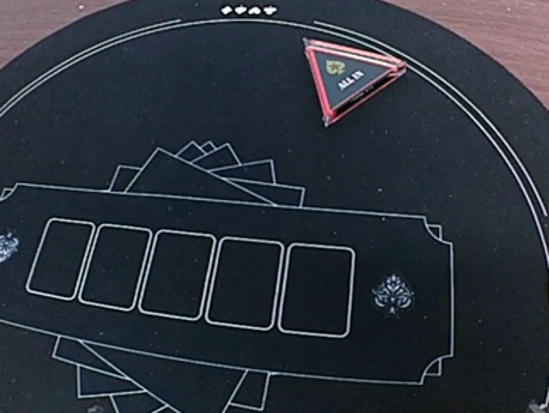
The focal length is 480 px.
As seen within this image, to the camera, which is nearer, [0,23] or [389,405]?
[389,405]

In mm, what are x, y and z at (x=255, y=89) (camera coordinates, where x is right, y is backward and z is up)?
(-12, -292, 73)

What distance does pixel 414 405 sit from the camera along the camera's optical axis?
0.196m

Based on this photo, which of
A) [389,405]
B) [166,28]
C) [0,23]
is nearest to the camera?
[389,405]

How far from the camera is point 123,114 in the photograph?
293mm

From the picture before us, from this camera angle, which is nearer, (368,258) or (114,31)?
(368,258)

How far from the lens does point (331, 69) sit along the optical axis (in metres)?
0.286

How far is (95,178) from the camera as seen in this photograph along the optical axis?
0.890 ft

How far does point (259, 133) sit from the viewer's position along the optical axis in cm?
27.5

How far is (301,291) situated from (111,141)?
150 millimetres

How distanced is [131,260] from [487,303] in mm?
182

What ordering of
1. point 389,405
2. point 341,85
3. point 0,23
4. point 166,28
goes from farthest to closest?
point 0,23 > point 166,28 > point 341,85 > point 389,405

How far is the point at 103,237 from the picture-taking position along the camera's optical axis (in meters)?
0.252

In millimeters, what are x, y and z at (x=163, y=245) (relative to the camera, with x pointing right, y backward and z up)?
(-58, -246, -21)

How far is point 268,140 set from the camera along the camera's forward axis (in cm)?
27.2

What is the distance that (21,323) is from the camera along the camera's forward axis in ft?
0.758

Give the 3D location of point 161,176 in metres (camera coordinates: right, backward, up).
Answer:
(-0.065, -0.267, 0.017)

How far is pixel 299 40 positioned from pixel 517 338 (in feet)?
0.756

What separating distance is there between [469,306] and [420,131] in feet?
0.348

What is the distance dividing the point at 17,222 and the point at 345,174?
0.196m

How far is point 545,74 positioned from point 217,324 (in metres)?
0.267

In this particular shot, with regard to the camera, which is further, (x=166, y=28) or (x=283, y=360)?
(x=166, y=28)

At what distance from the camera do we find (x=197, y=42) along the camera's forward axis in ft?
1.048
